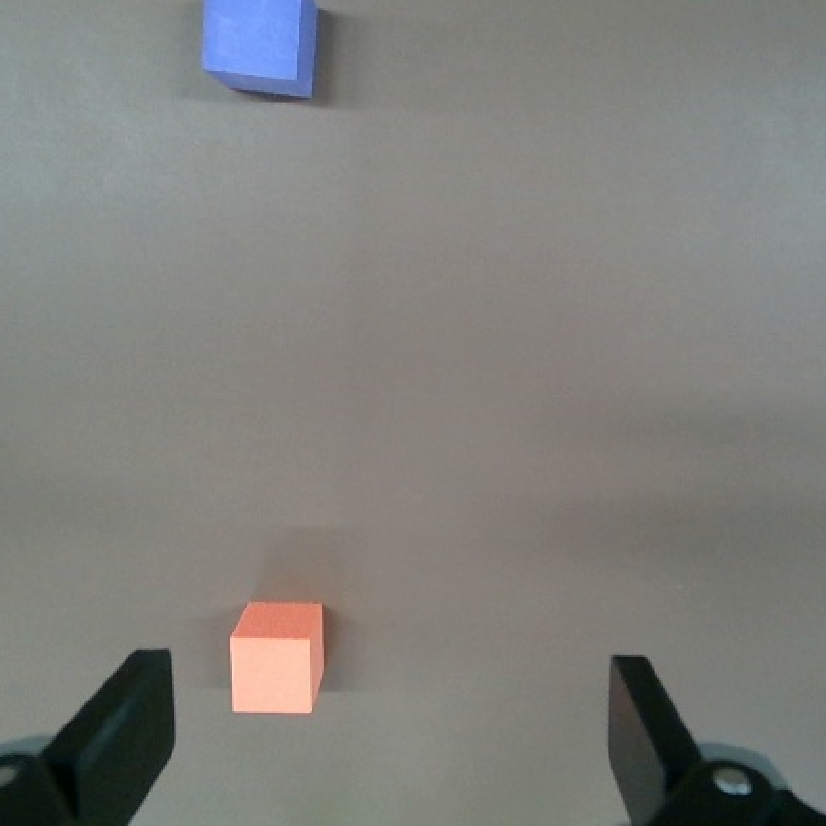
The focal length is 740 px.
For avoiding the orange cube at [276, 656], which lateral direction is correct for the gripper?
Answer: right
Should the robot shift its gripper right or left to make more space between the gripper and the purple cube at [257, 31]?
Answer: right
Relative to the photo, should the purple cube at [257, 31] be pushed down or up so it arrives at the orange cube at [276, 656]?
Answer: down
